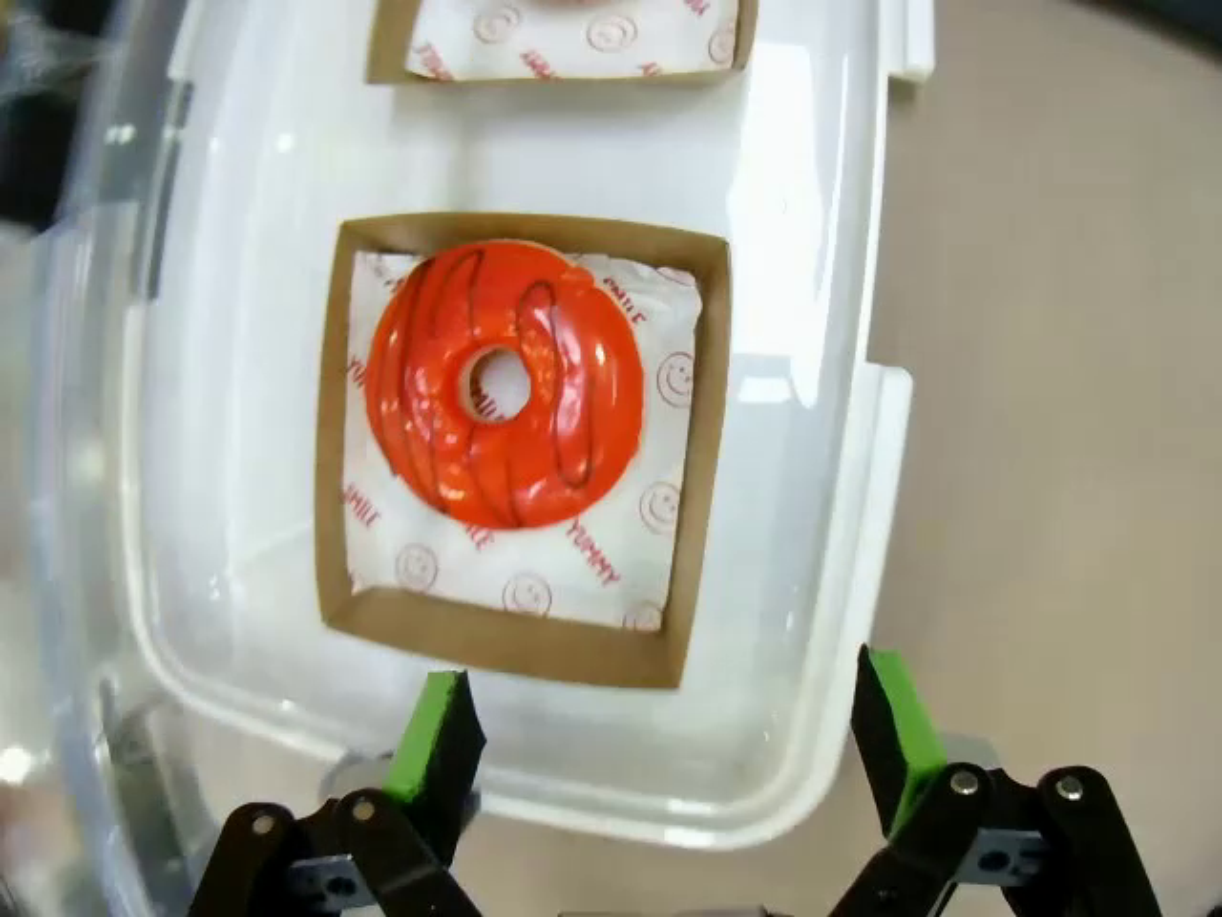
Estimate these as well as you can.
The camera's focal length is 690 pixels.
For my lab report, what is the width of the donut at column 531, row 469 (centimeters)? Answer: 9cm.
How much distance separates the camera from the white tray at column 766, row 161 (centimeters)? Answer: 21cm.
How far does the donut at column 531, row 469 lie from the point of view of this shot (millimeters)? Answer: 208mm.
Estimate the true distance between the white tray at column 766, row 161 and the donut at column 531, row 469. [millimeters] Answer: 129mm.
